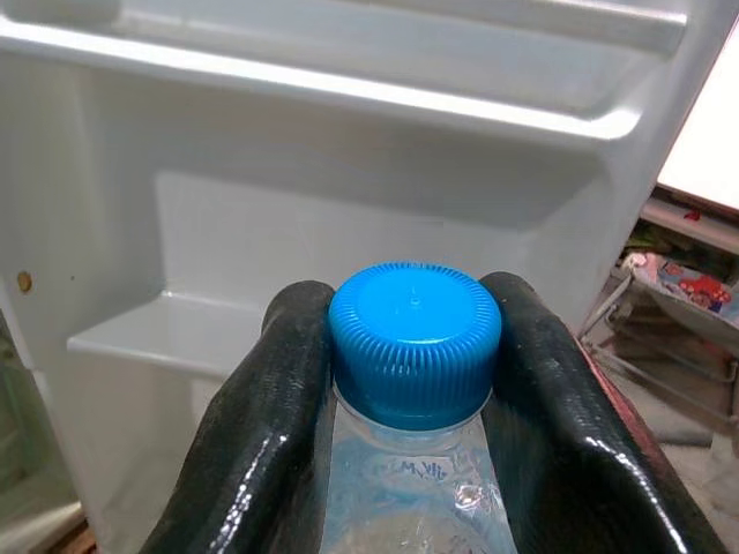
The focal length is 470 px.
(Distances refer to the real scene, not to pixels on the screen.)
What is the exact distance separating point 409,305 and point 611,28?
193mm

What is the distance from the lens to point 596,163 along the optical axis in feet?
0.794

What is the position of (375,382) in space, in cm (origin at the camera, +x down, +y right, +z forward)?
(1.7, 0.1, 7.3)

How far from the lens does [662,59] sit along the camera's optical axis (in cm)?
20.0

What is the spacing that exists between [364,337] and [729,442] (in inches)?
63.56

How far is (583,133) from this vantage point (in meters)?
0.229

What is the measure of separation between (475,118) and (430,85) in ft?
0.096

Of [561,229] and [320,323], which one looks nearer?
[320,323]

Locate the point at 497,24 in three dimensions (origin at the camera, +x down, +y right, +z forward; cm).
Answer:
(-11.4, 5.8, 20.6)

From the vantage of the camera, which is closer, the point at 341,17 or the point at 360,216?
the point at 341,17

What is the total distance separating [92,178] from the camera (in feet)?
1.077

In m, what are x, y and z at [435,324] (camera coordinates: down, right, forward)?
(0.008, 0.011, 0.076)

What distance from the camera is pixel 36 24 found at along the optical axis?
23.2 cm

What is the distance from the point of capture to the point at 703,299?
5.007ft

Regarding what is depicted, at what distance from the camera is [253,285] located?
1.233ft

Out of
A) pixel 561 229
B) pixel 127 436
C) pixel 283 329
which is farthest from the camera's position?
pixel 127 436

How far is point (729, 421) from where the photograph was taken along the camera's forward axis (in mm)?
1322

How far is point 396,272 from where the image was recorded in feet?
0.290

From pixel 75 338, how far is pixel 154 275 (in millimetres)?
73

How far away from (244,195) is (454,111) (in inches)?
6.67

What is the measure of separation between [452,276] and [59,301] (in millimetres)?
347

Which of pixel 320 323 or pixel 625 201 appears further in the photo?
pixel 625 201

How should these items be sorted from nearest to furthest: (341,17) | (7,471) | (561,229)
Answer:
(341,17) → (561,229) → (7,471)
